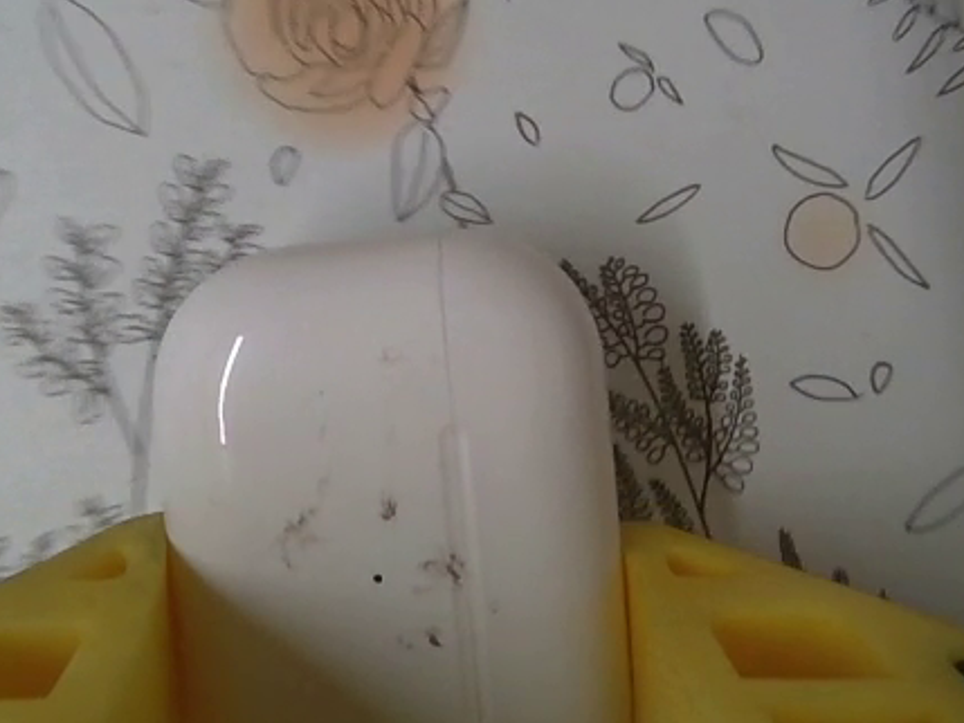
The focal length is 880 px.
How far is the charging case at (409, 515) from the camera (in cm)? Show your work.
True span ≈ 4.1 cm
Opposite edges: (170, 537), (615, 497)
Span in pixels = √((615 − 170)² + (537 − 497)²) = 447 px
Depth = focal length × true span / span in pixels = 880 × 4.1 / 447 = 8.1 cm
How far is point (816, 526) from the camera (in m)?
0.104
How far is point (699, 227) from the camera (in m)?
0.106
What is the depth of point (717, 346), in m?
0.105
